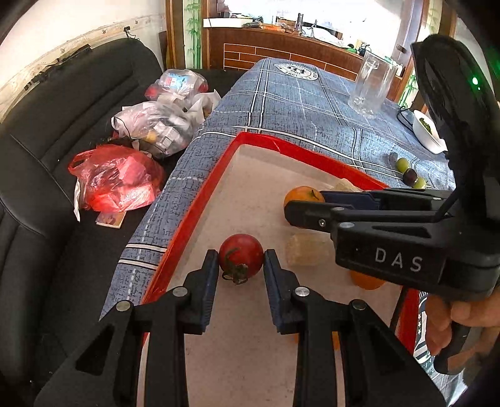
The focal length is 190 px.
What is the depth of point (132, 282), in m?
0.121
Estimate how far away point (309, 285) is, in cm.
12.9
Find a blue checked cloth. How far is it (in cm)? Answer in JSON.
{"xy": [308, 113], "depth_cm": 28.6}
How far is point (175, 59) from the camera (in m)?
1.002
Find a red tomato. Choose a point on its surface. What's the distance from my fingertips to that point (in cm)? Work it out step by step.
Where the fingertips would meet: at (240, 255), depth ≈ 13.1 cm
Red tomato: at (240, 253), depth ≈ 11.0 cm
Forward = object depth - fingertip depth = 11.0 - 13.1 = -2.1 cm
Right of the fingertips ≈ 0.0 cm
Down from the fingertips ≈ -0.7 cm
Straight-line distance = √(forward² + right² + down²) = √((-2.1)² + 0.0² + (-0.7)²) = 2.2 cm
